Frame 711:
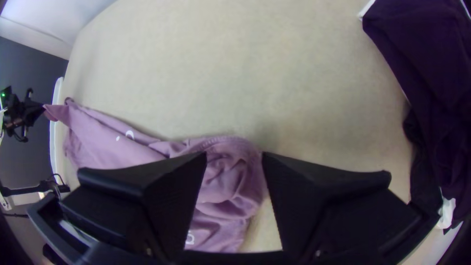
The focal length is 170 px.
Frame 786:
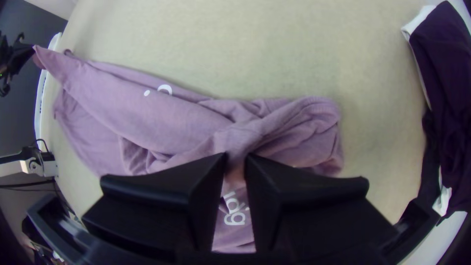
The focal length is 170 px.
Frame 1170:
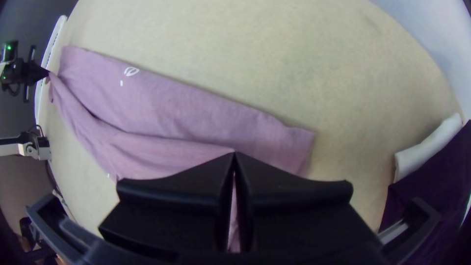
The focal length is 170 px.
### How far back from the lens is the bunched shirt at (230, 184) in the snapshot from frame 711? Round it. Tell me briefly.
Depth: 12 centimeters.

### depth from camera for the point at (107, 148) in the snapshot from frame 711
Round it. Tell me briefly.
The depth is 19 centimeters.

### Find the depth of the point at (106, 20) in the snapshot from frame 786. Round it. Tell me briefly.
Depth: 23 centimeters.

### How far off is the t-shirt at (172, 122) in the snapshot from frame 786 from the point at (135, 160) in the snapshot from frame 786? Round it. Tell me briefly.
I get 8 centimeters.

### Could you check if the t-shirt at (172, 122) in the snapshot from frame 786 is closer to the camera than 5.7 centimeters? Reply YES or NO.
NO.

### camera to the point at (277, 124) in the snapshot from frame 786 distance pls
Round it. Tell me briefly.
10 centimeters.

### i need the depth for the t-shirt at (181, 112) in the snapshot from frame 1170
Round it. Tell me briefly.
Approximately 15 centimeters.

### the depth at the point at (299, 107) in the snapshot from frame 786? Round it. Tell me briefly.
About 10 centimeters from the camera.

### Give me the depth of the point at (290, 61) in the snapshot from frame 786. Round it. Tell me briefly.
Looks like 15 centimeters.

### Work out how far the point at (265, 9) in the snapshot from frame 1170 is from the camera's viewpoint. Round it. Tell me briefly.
I'd say 16 centimeters.

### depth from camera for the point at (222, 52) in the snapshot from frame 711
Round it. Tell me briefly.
Depth: 17 centimeters.

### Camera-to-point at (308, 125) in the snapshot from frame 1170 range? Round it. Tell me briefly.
About 14 centimeters from the camera.

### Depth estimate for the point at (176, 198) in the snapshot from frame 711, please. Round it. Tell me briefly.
6 centimeters.

